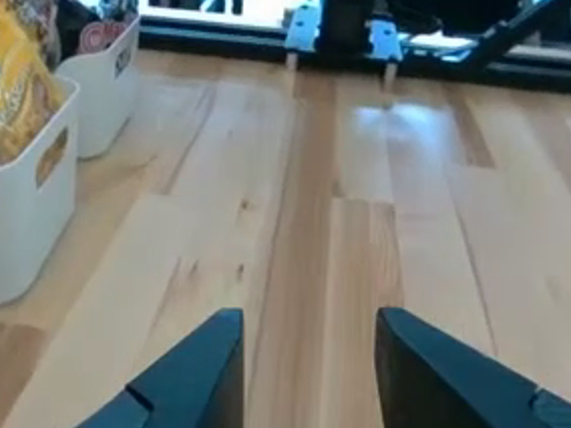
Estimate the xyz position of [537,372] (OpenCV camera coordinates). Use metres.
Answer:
(0.124, 0.078, 0.326)

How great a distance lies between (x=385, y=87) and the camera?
69.3 centimetres

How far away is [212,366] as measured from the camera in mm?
81

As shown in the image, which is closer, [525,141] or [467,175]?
[467,175]

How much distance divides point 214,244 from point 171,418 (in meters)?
0.337

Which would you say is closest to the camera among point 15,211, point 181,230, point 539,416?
point 539,416

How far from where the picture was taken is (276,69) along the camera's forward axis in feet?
2.326

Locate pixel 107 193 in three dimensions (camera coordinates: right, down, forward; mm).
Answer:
(-123, -14, 443)

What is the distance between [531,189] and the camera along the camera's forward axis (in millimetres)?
511

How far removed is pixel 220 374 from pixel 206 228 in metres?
0.342

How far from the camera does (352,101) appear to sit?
649 millimetres

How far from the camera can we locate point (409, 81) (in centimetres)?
71.6

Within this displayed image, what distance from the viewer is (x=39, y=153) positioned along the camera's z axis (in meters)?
0.330

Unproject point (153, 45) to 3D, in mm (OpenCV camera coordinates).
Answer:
(-151, -192, 738)

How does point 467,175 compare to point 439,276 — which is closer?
point 439,276

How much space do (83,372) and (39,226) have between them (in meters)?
0.094

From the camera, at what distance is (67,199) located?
0.397 metres

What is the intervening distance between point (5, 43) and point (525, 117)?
494 mm

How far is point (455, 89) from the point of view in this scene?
0.711 metres

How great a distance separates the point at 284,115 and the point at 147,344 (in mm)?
329

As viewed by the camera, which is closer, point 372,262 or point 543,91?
point 372,262

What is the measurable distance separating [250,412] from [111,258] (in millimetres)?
142

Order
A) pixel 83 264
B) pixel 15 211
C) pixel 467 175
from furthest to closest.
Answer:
pixel 467 175 > pixel 83 264 > pixel 15 211
